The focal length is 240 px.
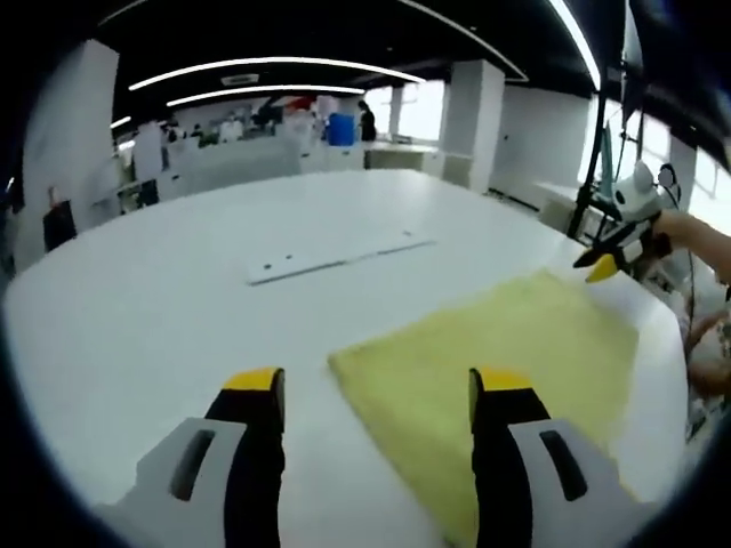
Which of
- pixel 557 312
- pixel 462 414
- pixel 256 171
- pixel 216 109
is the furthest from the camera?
pixel 216 109

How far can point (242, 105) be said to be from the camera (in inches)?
175.27

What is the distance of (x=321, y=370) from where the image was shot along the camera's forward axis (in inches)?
6.99

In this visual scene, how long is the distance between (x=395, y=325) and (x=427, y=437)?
0.374ft

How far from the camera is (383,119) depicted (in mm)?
5331

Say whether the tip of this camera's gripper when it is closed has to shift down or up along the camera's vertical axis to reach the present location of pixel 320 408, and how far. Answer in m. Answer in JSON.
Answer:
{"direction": "down", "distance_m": 0.049}

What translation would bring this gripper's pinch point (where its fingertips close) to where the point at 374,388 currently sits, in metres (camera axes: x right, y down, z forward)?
(0.002, 0.039, 0.040)

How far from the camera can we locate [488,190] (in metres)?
4.444

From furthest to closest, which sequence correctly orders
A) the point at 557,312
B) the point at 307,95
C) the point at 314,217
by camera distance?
the point at 307,95 > the point at 314,217 > the point at 557,312

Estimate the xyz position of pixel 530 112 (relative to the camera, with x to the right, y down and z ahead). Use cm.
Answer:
(296.9, -297.4, 320.5)

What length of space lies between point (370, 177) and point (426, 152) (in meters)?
2.221

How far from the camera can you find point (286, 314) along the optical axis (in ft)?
0.746

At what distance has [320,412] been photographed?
0.146 m

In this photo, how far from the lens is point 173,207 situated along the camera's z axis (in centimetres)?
51.1

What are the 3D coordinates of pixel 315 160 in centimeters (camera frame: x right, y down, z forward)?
(-53.4, -96.7, 198.8)

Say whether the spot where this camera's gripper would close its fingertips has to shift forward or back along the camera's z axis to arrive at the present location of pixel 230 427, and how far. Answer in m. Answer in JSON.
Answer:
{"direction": "back", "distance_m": 0.069}

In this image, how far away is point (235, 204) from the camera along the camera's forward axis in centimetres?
50.9

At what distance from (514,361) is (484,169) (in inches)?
177.76

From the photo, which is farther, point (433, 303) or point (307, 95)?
point (307, 95)

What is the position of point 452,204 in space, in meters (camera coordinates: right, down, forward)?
(0.203, -0.165, 0.599)

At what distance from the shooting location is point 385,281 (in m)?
0.290

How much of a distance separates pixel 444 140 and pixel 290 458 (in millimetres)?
4775

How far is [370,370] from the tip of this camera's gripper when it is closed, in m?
0.062

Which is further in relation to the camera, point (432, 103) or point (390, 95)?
point (390, 95)

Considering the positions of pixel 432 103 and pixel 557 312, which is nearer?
pixel 557 312

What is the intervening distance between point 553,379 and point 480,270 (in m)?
0.193

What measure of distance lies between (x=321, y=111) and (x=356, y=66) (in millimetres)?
1563
